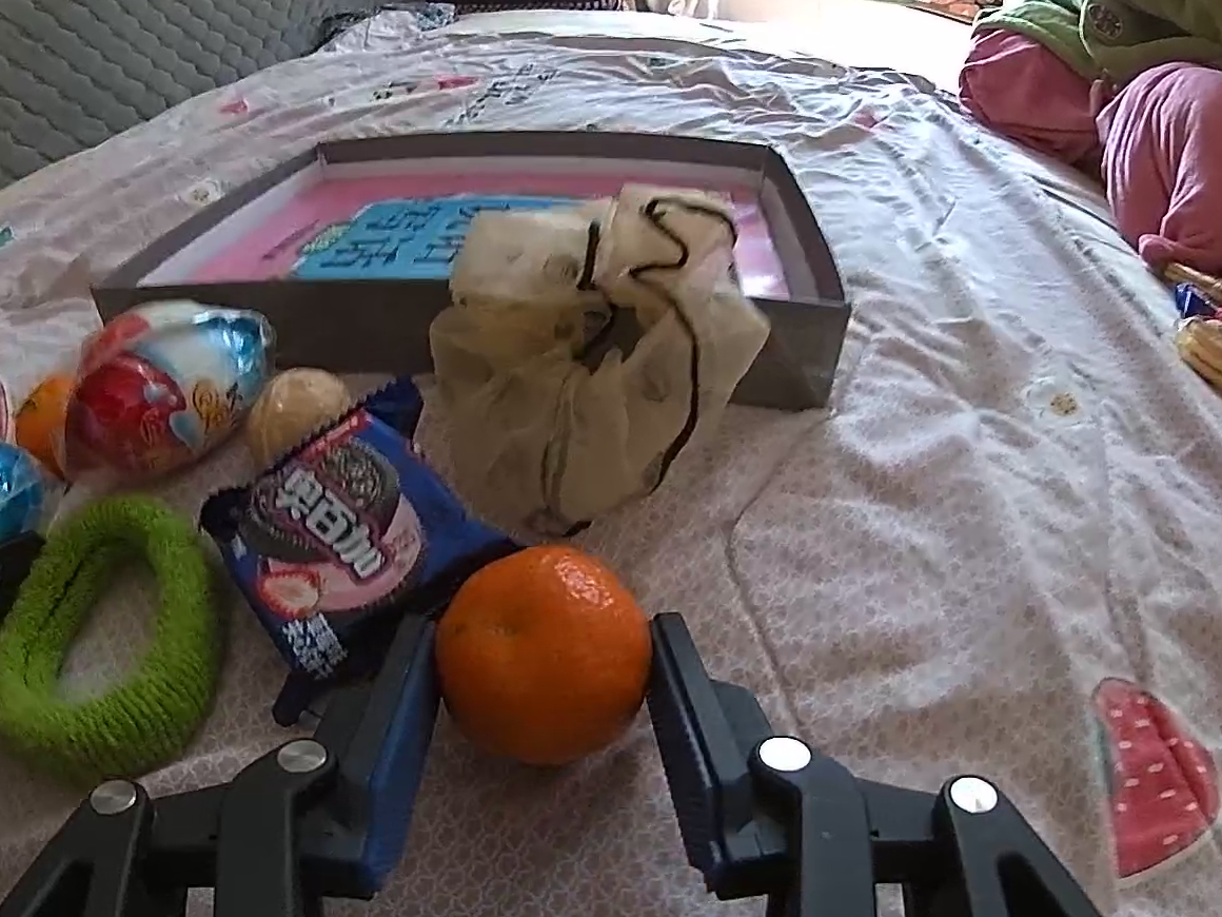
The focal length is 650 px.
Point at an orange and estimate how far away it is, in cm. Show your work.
Position in the image: (543, 643)
Endpoints: (444, 697), (644, 616)
Size in pixels = sqrt((644 - 444)^2 + (697 - 616)^2) = 216 px
Actual size ≈ 3.6 cm
Depth = focal length * actual size / size in pixels = 650 * 3.6 / 216 = 10.8 cm
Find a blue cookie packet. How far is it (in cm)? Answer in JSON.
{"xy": [350, 534], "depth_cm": 13.7}
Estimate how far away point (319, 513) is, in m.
0.139
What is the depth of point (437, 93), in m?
0.576
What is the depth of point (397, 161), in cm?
39.4
